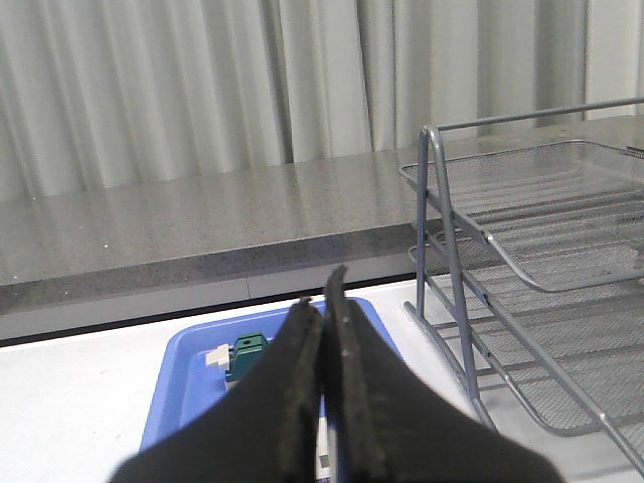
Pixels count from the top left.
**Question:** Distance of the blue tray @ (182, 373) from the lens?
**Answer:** 58.1 centimetres.

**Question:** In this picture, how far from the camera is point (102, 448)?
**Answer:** 49.4 centimetres.

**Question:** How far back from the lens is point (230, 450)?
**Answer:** 6.4 centimetres.

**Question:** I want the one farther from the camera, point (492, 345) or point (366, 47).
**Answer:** Point (366, 47).

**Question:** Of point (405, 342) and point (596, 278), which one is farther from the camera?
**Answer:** Point (405, 342).

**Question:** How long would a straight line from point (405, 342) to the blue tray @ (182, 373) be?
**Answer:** 26.9 centimetres.

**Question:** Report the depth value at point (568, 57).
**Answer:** 135.8 centimetres.

